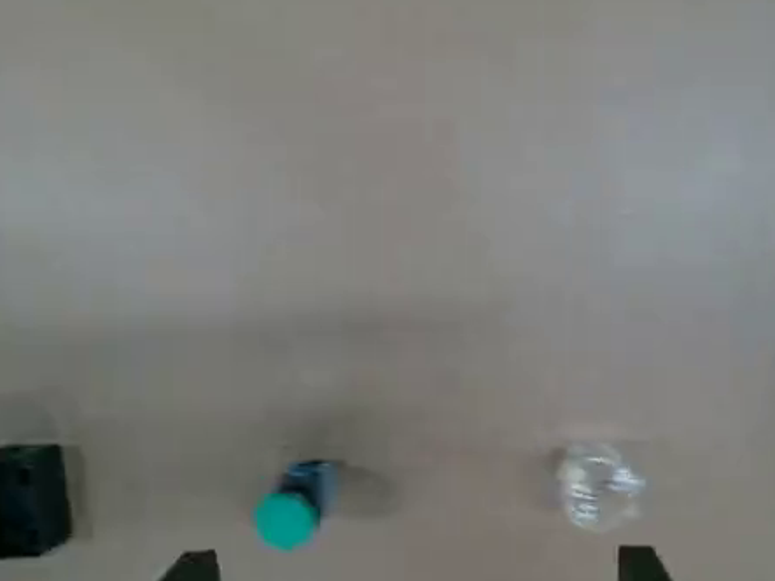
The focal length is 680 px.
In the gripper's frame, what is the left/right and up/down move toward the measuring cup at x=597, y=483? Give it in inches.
Aligning the claw with the measuring cup at x=597, y=483 in the gripper's frame takes 4.2 in to the right and 4.3 in down.
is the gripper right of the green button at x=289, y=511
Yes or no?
Yes
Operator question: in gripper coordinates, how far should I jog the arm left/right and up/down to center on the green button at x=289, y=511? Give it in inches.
To center the green button at x=289, y=511 on the tool axis, the gripper moves 4.1 in to the left and 4.1 in down.
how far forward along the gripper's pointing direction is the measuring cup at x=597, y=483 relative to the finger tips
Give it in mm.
The measuring cup at x=597, y=483 lies ahead of the gripper tips, along the gripper axis, by 330 mm.
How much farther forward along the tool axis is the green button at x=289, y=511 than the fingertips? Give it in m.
Along the gripper's pointing direction, the green button at x=289, y=511 lies ahead of the fingertips by 0.266 m.
